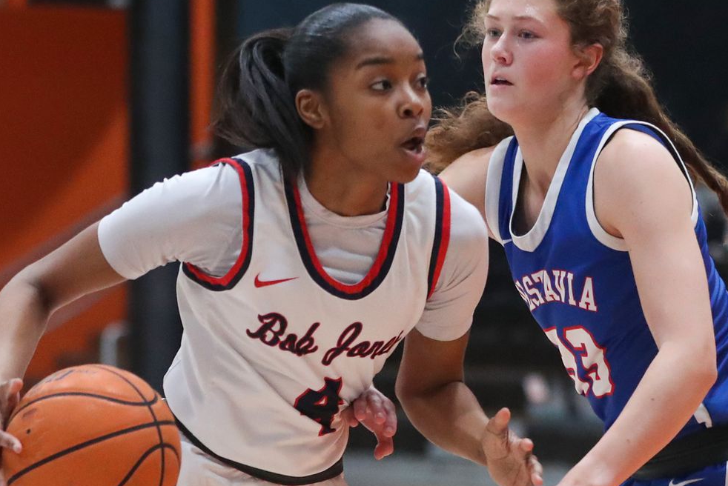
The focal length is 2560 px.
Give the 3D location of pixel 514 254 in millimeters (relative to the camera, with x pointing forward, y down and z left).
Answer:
(5169, 23, -304)

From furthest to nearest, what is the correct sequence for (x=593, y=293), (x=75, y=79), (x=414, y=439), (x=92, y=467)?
(x=75, y=79), (x=414, y=439), (x=593, y=293), (x=92, y=467)

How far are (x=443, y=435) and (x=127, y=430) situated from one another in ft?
3.24

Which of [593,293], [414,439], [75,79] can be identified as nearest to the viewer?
[593,293]

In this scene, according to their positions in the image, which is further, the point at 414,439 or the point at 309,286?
the point at 414,439

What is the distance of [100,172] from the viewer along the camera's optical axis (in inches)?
886

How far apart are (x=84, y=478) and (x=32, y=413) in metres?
0.13

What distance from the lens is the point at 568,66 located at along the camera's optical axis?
5.04 metres

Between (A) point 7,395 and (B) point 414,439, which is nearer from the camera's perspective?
(A) point 7,395

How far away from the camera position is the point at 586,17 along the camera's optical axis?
16.6 ft

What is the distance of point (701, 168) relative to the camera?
17.6 ft

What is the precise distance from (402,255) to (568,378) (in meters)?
11.2

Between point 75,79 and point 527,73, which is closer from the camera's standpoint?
point 527,73

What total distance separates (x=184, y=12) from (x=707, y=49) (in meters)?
7.60

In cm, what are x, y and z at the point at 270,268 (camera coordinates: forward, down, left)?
(451, 4, 16)

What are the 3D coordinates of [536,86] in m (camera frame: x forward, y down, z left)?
(4.95, -0.30, -0.33)

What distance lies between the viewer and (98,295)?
877 inches

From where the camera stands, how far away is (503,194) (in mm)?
5295

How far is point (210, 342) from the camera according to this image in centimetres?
465

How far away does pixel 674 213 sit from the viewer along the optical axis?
14.7ft

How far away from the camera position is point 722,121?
21152 millimetres

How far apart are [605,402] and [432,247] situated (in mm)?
587

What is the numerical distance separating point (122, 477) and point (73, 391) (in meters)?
0.17
